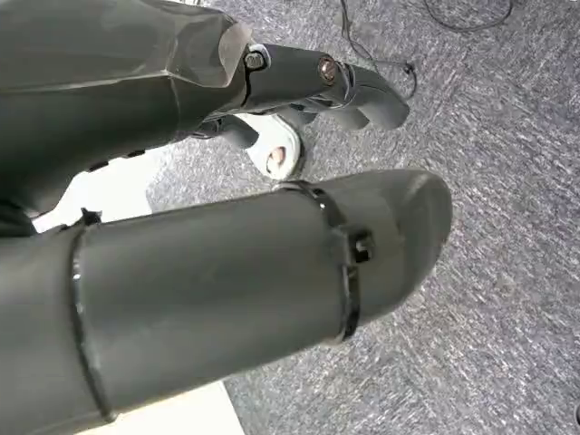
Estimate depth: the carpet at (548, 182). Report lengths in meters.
0.545 m.
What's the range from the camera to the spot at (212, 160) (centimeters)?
131.0 cm.
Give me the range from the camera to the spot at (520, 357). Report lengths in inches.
22.8 in.
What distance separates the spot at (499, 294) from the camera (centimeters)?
60.2 cm.
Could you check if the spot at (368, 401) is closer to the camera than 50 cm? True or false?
False.
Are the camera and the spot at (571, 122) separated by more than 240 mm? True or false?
True.
